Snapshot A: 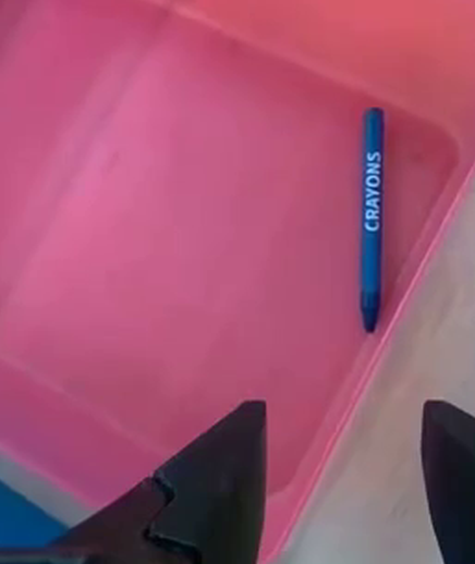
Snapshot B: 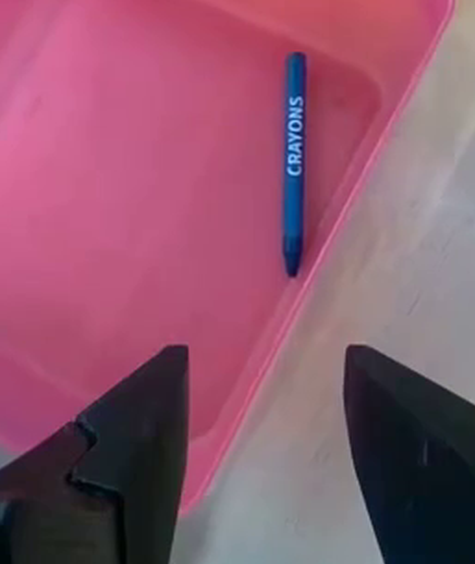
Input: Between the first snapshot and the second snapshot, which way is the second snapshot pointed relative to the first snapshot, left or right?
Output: right
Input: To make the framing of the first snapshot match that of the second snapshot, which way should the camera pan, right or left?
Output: right
